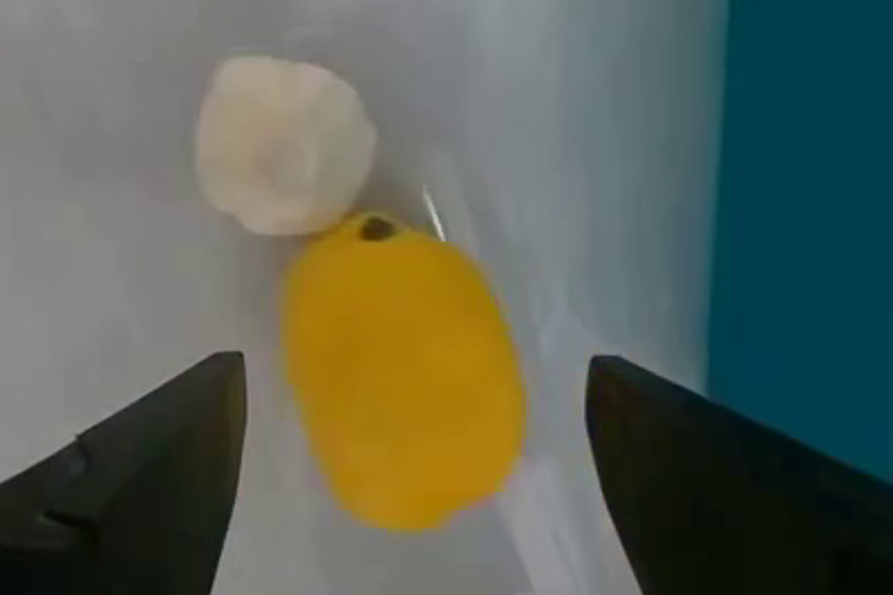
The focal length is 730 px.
> Ignore everything else; how wide is the garlic bulb located at (280, 144)? Tell me briefly.
Best guess: 3.4 centimeters.
> Please report the distance between the lens and the yellow fruit located at (401, 374). Answer in a sentence.
The depth is 12.1 centimeters.
> What's the range from the camera to the garlic bulb located at (280, 144)? Tell me briefly.
About 12.3 centimeters.
